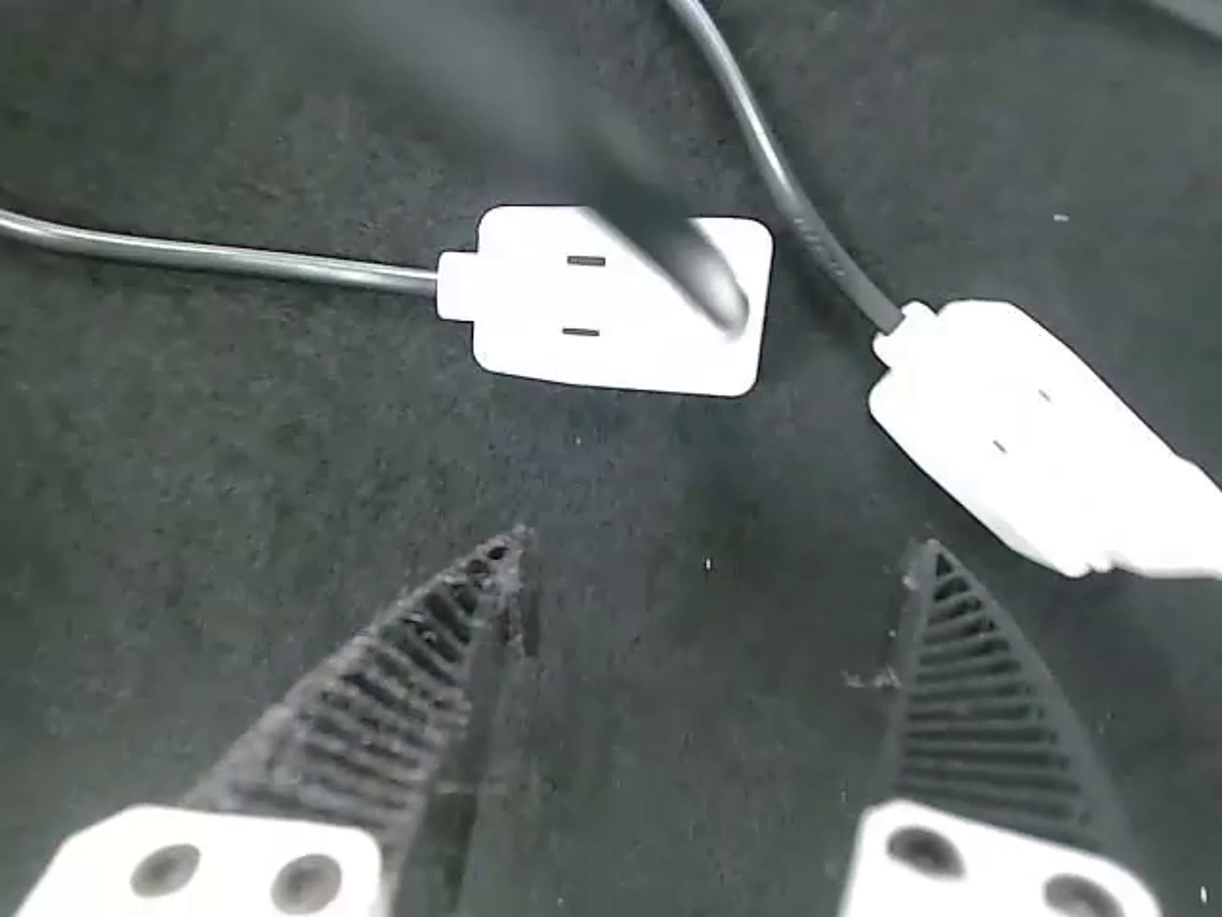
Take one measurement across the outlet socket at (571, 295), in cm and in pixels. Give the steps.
Physical size ≈ 5.9 cm
Edges: (438, 286), (764, 309)
Size in the image = √((764 - 438)² + (309 - 286)²) = 327 px
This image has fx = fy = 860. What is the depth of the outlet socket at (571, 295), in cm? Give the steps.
Distance from the camera = focal length × physical size / size in the image = 860 × 5.9 / 327 = 15.5 cm
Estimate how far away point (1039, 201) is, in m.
0.16
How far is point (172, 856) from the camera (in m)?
0.07
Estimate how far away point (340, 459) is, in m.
0.17
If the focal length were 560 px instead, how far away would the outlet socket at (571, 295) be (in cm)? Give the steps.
Distance from the camera = focal length × physical size / size in the image = 560 × 5.9 / 327 = 10.1 cm
